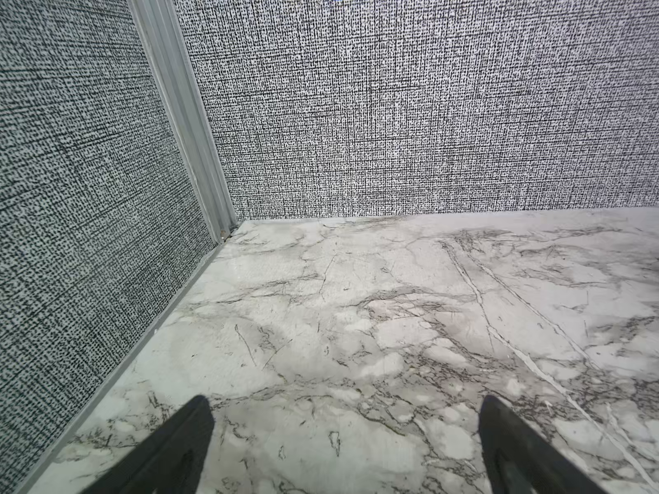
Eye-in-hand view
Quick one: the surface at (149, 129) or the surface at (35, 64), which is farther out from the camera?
surface at (149, 129)
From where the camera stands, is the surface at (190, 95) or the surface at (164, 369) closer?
surface at (164, 369)
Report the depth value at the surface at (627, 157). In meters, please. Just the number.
0.418
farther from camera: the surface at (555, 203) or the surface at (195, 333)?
surface at (555, 203)
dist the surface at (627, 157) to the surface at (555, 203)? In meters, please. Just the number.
0.112
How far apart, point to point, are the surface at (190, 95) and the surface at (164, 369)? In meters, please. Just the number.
0.379
